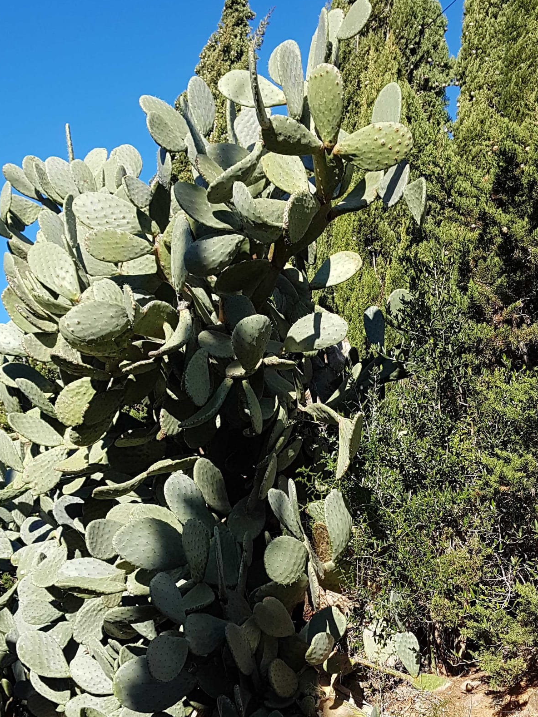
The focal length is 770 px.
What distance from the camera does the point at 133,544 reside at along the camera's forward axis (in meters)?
2.99

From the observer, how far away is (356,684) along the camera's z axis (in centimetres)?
348

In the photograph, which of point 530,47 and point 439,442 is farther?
point 530,47

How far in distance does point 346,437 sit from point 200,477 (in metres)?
0.63

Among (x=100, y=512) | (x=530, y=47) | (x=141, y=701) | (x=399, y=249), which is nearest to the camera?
(x=141, y=701)

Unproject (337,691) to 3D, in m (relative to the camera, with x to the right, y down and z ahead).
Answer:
(0.30, 1.47, 3.28)

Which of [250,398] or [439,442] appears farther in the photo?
[439,442]

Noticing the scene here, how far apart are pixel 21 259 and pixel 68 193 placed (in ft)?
1.36

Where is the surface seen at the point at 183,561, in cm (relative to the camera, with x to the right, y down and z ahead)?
(-35, 82, 307)

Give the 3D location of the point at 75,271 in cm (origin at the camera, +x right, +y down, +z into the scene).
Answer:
(-82, -36, 332)

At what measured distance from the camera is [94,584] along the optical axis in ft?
10.7

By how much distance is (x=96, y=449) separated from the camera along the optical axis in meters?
3.52

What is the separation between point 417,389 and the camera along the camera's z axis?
387cm

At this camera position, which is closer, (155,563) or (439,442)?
(155,563)

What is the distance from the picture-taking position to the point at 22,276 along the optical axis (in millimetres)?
3819

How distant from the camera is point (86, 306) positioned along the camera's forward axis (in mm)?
2714

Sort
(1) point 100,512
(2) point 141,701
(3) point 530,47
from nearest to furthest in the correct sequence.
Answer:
(2) point 141,701, (1) point 100,512, (3) point 530,47

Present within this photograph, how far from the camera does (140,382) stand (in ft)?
10.4

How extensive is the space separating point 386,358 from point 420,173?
206 cm

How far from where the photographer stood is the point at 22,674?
4.55 metres

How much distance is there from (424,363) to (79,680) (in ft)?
7.48

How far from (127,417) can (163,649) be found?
111cm

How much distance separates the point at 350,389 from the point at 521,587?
1365mm
